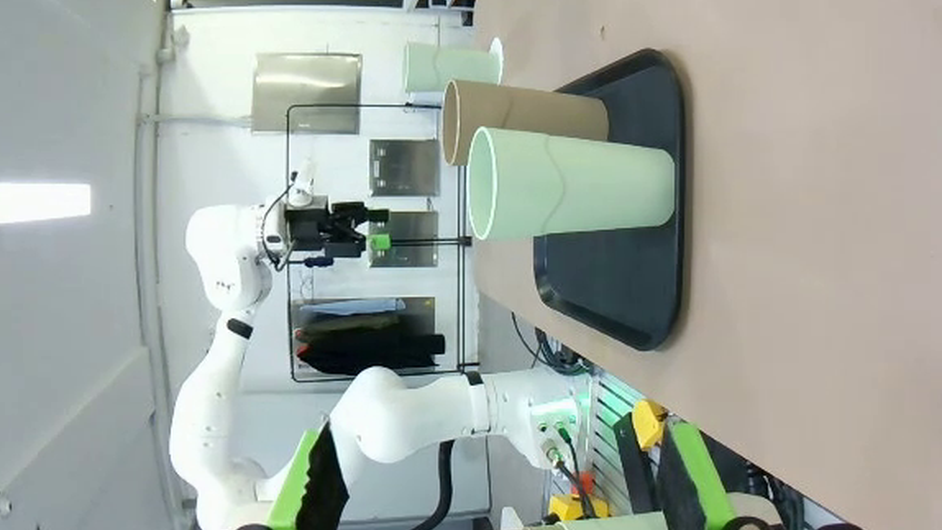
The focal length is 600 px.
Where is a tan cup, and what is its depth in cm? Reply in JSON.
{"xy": [475, 105], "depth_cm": 53.8}
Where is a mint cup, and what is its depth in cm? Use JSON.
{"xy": [537, 184], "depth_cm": 42.3}
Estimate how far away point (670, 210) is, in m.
0.47
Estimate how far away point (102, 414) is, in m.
2.86
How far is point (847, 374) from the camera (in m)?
0.29
